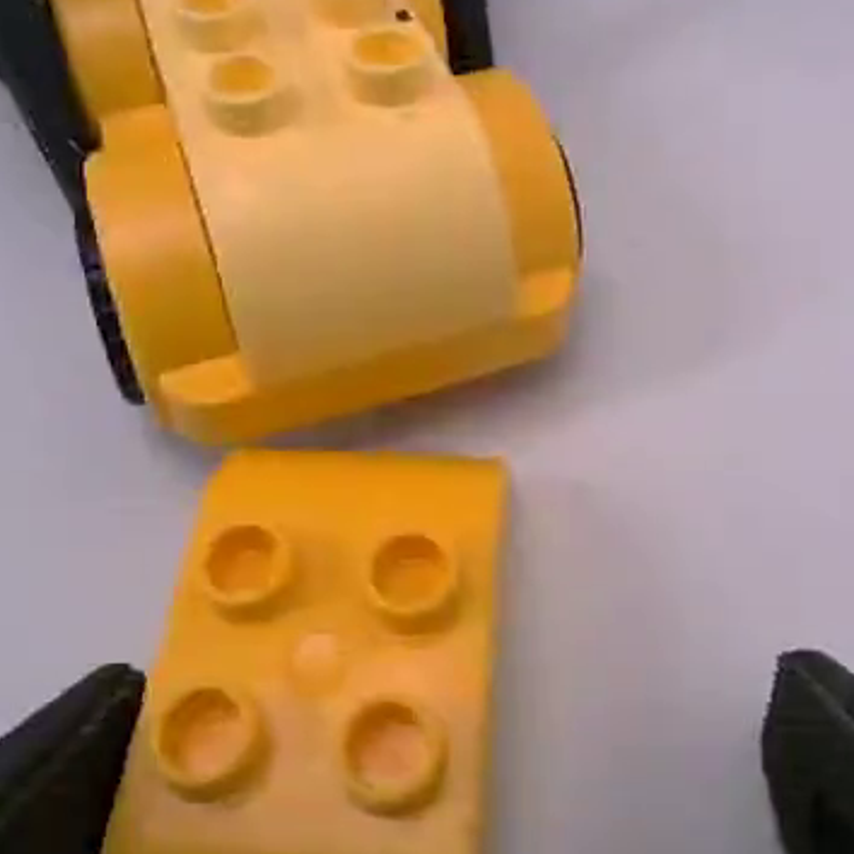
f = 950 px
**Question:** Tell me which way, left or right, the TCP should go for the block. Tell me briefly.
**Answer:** Looks like left.

